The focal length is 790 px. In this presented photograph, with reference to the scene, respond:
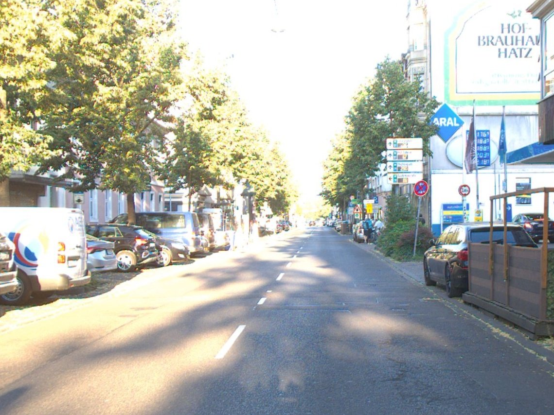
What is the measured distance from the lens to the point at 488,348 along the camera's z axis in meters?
9.49

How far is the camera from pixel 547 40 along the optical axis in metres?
22.0

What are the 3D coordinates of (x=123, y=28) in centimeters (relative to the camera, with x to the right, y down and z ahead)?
(-335, -375, 1773)

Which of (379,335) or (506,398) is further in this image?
(379,335)

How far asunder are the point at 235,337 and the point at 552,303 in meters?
4.16

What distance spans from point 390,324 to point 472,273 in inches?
134

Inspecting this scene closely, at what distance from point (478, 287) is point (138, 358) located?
706cm

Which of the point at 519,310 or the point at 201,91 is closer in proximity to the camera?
the point at 519,310

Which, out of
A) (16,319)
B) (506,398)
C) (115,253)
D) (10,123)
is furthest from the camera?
(115,253)

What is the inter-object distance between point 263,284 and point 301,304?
5388 mm

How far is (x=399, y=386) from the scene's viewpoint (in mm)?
7372

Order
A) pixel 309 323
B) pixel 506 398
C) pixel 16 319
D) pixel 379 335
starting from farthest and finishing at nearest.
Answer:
1. pixel 16 319
2. pixel 309 323
3. pixel 379 335
4. pixel 506 398

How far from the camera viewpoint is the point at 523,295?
11.1m

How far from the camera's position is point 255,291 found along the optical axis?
58.5ft

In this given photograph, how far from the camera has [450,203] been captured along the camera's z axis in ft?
168

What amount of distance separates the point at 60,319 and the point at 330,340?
17.9 feet

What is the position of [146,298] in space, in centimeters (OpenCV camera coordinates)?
(-284, 191, 1750)

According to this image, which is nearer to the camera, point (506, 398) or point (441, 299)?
point (506, 398)

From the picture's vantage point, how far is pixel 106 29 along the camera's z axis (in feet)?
58.3

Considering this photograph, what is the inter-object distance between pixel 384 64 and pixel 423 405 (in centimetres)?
3653

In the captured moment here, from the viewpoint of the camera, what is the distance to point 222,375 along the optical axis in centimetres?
797

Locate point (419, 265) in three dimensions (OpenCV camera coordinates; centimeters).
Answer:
(478, 185, 2602)

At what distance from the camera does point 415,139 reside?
1553 inches
